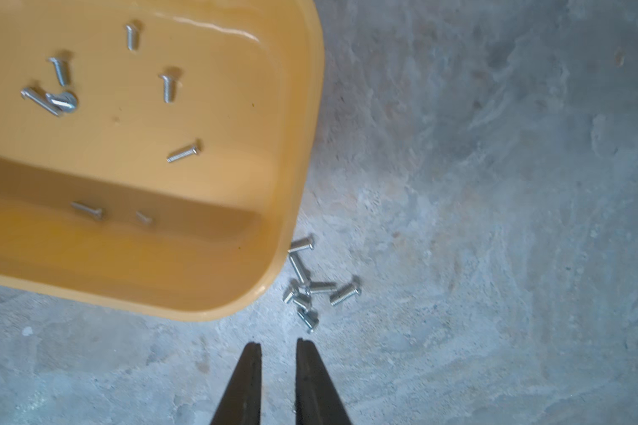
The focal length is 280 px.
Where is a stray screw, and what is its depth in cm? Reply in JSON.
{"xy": [190, 150], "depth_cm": 19.1}
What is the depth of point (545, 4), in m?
0.176
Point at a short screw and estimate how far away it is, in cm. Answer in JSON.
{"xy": [308, 318], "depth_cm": 21.0}
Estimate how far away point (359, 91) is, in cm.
18.7
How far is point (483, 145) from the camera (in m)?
0.190
